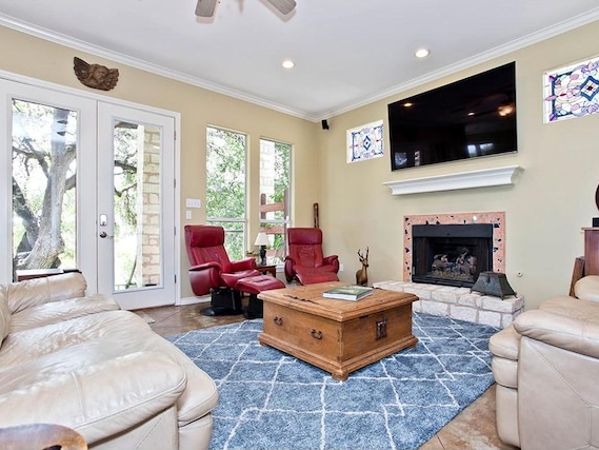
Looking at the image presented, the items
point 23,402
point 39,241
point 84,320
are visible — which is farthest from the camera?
point 39,241

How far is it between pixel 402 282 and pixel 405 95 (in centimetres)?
255

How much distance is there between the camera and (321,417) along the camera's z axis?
162 cm

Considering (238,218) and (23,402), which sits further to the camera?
(238,218)

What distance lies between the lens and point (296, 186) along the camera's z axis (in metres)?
5.56

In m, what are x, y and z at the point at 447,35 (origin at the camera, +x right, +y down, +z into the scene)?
(1.54, -1.96, 3.36)

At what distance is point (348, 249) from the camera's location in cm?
535

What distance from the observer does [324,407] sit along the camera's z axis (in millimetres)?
1713

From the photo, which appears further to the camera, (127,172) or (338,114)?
(338,114)

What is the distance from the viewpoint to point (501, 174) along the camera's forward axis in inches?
137

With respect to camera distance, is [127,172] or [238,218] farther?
[238,218]

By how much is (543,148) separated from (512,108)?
54 centimetres

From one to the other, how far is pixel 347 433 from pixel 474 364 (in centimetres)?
121

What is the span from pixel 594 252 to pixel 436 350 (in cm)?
157

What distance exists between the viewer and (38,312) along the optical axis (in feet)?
6.40

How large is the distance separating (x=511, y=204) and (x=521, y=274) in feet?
2.47

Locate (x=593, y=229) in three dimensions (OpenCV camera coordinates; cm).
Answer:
(241, 3, 263)

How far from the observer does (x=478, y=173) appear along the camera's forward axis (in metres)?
3.63

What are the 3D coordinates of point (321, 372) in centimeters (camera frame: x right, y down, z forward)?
(14, 95, 212)

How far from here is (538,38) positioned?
332cm

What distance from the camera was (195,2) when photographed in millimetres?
2901

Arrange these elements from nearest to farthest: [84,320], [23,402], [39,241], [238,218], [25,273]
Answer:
[23,402] → [84,320] → [25,273] → [39,241] → [238,218]

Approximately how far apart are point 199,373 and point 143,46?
375 centimetres
